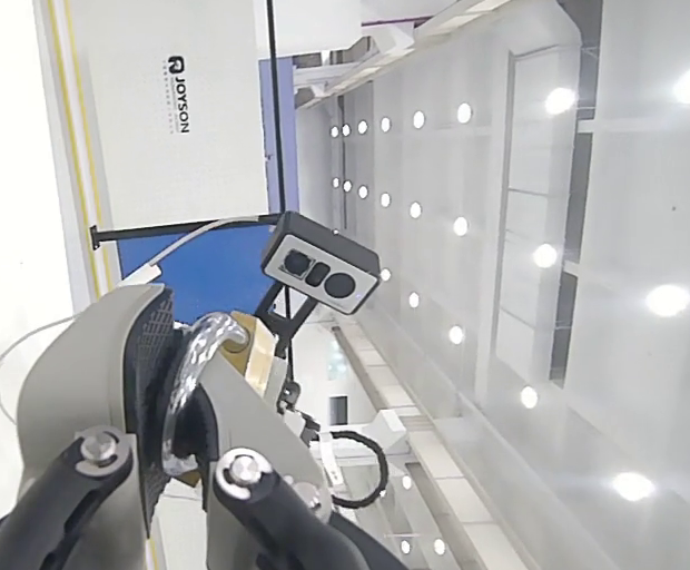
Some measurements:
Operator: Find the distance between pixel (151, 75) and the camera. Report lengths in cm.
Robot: 254.1 centimeters
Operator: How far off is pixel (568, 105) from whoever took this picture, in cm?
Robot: 516.6 centimeters
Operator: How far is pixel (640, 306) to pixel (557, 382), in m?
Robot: 1.058 meters
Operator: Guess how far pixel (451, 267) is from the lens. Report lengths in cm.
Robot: 669.6 centimeters
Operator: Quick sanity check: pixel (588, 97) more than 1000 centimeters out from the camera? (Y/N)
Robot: N
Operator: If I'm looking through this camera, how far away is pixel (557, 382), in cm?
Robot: 537.1 centimeters
